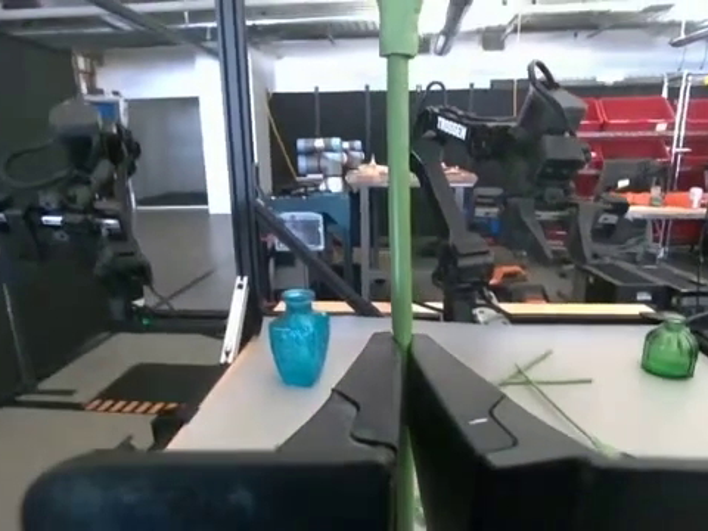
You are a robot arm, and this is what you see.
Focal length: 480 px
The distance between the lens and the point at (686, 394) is 0.603 metres.
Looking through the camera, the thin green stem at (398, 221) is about 0.108 metres away.
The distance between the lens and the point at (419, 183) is 0.849 metres.
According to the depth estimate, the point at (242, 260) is 0.809 metres from the camera.
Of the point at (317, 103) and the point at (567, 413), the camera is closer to the point at (567, 413).
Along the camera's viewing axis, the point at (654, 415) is 0.557 metres out.
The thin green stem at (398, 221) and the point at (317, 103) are 4.463 metres apart.
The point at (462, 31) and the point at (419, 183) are 4.339 metres apart.
